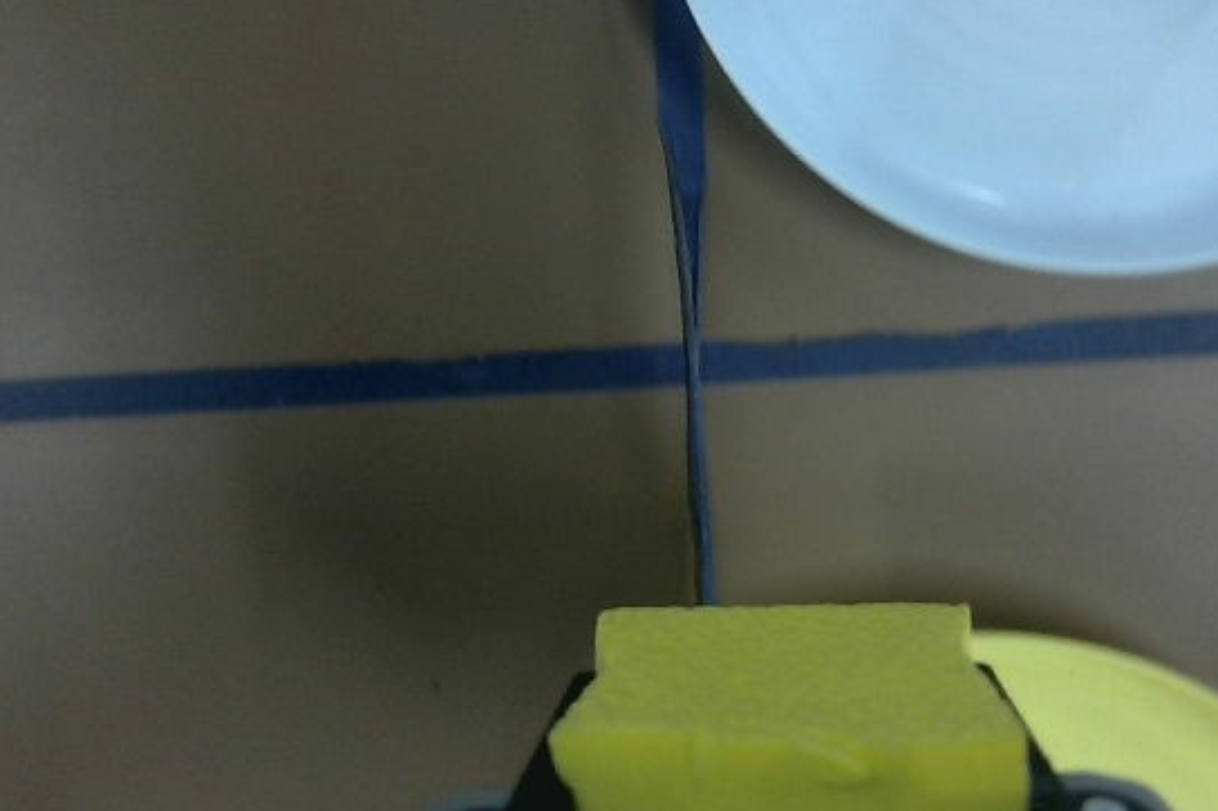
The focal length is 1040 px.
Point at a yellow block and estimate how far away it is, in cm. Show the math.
Pixel: (800, 744)
Endpoints: (551, 744), (1024, 744)
Apparent size = 1024 - 551 = 473 px
Physical size ≈ 5.6 cm
Depth = focal length * physical size / apparent size = 1040 * 5.6 / 473 = 12.3 cm
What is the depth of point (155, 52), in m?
0.235
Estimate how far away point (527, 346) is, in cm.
24.2
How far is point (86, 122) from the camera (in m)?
0.238
